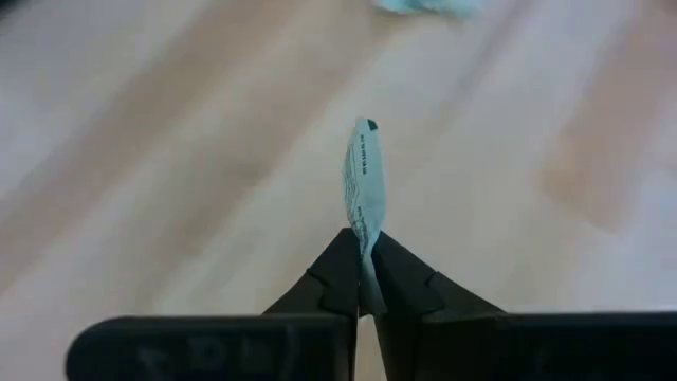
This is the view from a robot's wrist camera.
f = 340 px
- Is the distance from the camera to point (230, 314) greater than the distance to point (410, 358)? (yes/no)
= yes
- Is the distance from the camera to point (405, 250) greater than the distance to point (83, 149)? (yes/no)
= no
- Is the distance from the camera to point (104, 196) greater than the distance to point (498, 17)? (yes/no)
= no
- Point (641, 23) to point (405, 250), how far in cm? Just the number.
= 19.9
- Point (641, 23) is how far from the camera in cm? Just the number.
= 18.2
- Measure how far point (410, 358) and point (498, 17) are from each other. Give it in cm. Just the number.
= 17.5
